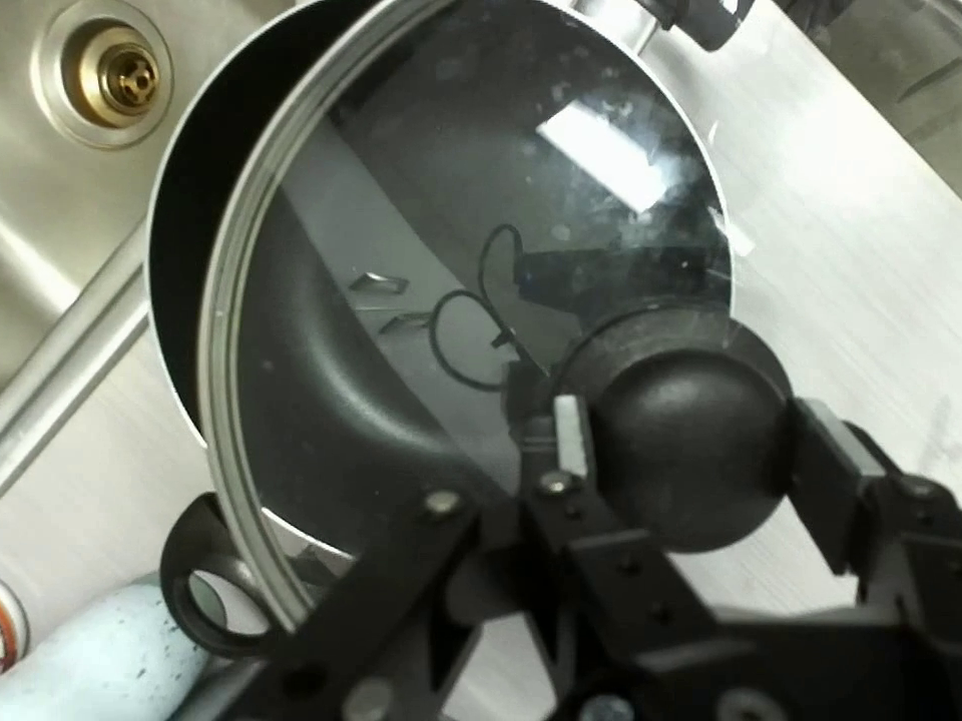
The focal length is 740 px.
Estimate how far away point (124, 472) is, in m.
0.456
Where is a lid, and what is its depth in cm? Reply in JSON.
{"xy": [514, 178], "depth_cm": 19.8}
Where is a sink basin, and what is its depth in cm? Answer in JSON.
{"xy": [38, 143], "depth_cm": 63.0}
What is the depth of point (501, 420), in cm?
20.8
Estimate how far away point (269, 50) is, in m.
0.300
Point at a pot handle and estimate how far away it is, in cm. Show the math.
Pixel: (198, 549)
Edge pixels: (177, 521), (242, 657)
Size in pixels = √((242 - 177)² + (657 - 521)²) = 151 px
Actual size ≈ 7.1 cm
Depth = focal length × actual size / size in pixels = 740 × 7.1 / 151 = 34.8 cm
